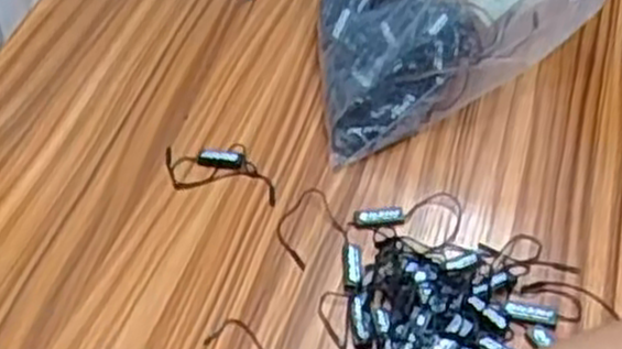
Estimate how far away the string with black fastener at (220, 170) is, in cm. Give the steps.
Endpoints: (164, 163), (273, 181)
Actual size ≈ 6.7 cm
Size in pixels = √((273 − 164)² + (181 − 163)²) = 110 px
Focal length ≈ 850 px
Distance = focal length × actual size / size in pixels = 850 × 6.7 / 110 = 51.8 cm
